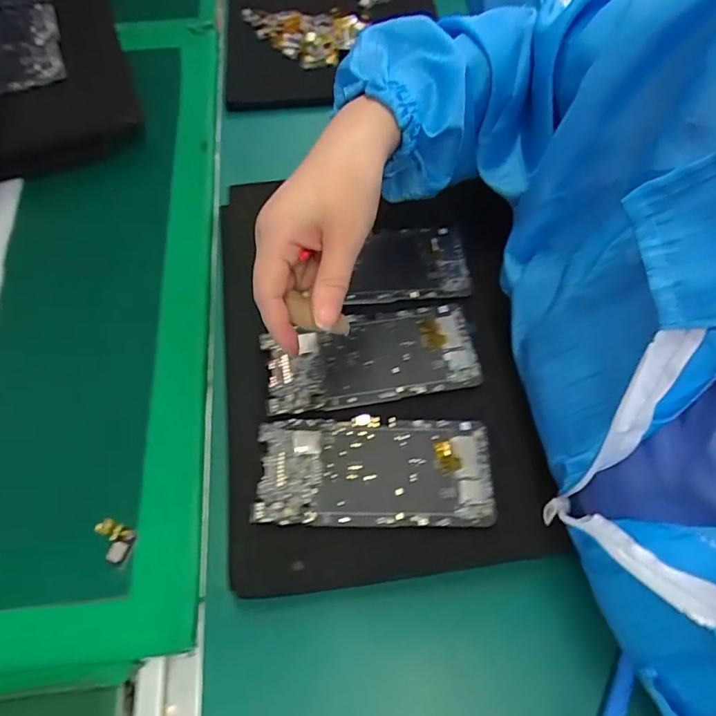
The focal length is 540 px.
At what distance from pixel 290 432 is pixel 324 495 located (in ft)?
0.166

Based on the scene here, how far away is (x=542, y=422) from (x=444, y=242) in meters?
0.181

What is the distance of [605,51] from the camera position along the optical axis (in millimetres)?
284

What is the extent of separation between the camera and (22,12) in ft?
2.053

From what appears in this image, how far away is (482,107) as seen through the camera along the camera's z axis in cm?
36.4

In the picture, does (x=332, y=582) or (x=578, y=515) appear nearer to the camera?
(x=578, y=515)

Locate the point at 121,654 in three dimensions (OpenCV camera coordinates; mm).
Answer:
(-147, 185, 338)

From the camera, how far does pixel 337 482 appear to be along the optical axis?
0.365m

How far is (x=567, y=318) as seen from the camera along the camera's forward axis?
1.062 ft

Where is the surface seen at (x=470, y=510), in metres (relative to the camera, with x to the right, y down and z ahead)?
(0.074, 0.099, 0.354)

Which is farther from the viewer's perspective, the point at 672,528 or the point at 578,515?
the point at 578,515

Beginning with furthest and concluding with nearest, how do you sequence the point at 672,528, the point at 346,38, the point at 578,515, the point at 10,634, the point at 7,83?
the point at 346,38, the point at 7,83, the point at 10,634, the point at 578,515, the point at 672,528

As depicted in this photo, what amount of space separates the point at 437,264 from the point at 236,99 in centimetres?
29.8

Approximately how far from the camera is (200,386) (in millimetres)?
442

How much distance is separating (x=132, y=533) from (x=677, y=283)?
0.354 m

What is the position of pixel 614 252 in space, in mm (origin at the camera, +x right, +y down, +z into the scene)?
(135, -55, 285)

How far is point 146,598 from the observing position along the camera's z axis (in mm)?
353

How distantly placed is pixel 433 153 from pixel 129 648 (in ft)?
1.193

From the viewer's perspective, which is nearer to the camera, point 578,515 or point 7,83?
point 578,515

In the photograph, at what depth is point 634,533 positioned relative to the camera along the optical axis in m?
0.245

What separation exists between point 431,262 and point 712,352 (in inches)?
9.87

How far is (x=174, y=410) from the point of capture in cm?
42.6

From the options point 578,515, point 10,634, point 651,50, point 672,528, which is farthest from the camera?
point 10,634
